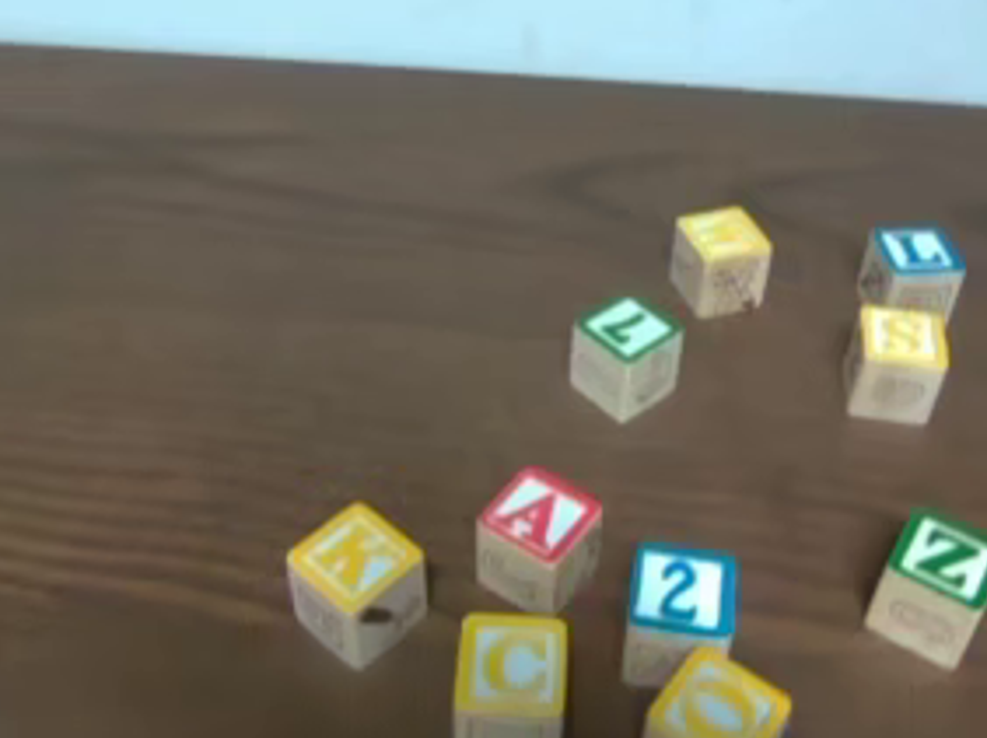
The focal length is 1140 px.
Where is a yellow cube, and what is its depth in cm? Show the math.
Pixel: (722, 253)
Edges: (722, 208), (722, 313)
Size in pixels = 313 - 208 = 105 px
Real size ≈ 4.3 cm
Depth = focal length × real size / size in pixels = 1140 × 4.3 / 105 = 46.7 cm
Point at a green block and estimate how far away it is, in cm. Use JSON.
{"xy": [950, 554], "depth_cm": 34.2}
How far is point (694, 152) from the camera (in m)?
0.564
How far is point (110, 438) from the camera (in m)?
0.410
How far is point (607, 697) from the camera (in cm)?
33.6
